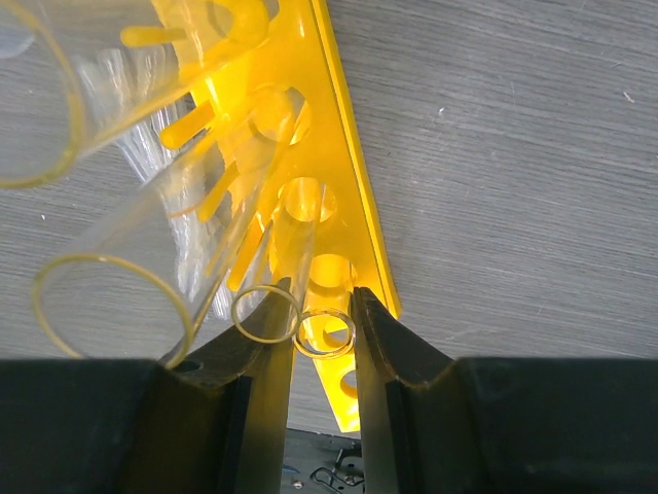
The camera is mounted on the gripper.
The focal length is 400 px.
nearer to lens (the spot at pixel (466, 210) / the spot at pixel (356, 39)) = spot at pixel (356, 39)
true distance the spot at pixel (527, 188) to the spot at pixel (500, 76) (meters) = 0.068
the spot at pixel (99, 330) depth value (meters) = 0.301
nearest to cam (the spot at pixel (500, 76)|the spot at pixel (527, 188)) = spot at pixel (500, 76)
3D dist the spot at pixel (634, 97) to the spot at pixel (356, 39) (meters) = 0.147
